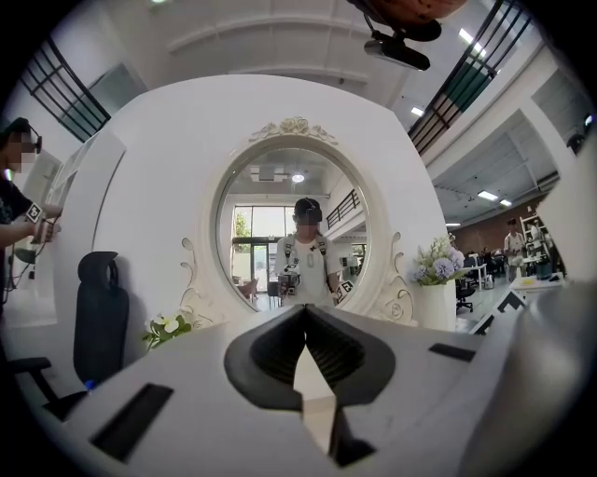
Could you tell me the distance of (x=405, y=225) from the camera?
1.423ft

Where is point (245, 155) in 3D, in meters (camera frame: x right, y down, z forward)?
(-0.179, -0.266, 0.399)

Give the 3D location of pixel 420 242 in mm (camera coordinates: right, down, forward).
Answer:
(439, 19, 432)

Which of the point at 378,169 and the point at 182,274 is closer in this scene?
the point at 182,274

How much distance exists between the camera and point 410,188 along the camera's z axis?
1.590 ft

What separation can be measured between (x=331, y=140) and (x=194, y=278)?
58.9 centimetres

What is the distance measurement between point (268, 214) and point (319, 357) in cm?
37.7

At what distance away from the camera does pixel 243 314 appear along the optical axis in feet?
0.94

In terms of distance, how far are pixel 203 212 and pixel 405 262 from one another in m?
0.62

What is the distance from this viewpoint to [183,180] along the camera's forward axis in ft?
1.15

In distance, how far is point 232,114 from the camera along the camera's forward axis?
17.40 inches

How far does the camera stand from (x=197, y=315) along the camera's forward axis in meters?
0.27

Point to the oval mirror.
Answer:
(294,223)

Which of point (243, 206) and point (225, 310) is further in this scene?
point (243, 206)

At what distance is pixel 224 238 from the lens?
14.32 inches

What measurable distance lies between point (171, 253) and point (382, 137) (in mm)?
937

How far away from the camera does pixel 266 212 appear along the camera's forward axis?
0.41 meters

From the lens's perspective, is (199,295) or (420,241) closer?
(199,295)
